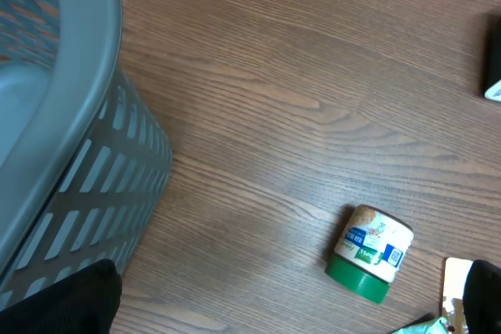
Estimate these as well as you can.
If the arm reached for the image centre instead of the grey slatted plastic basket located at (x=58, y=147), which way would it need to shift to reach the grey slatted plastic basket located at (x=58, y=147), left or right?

left

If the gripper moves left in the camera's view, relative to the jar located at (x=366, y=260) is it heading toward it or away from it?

away from it

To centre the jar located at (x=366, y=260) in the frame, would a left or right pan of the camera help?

right

